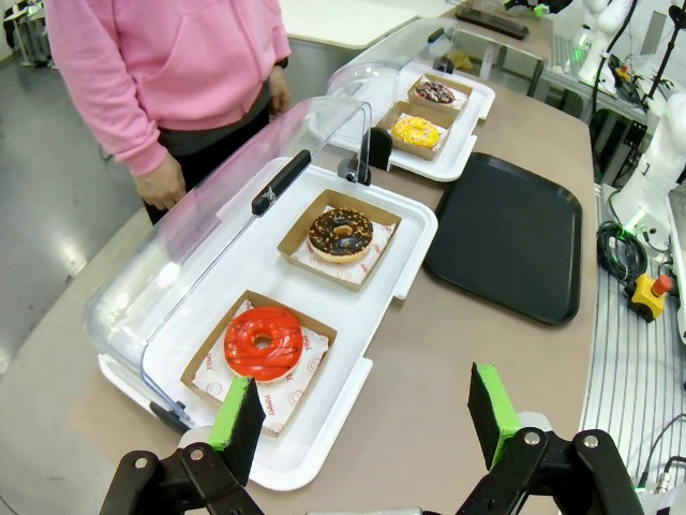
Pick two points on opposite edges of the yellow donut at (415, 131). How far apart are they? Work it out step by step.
Actual size ≈ 9.0 cm
Opposite edges: (395, 124), (439, 138)
Size in the image = √((439 − 395)² + (138 − 124)²) = 46 px
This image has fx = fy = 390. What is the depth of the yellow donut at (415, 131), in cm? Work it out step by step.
Depth = focal length × actual size / size in the image = 390 × 9.0 / 46 = 76.3 cm
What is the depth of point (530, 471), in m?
0.08
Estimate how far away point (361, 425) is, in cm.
41.6
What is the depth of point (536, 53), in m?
1.25
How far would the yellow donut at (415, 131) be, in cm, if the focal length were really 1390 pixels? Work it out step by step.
Depth = focal length × actual size / size in the image = 1390 × 9.0 / 46 = 272.0 cm
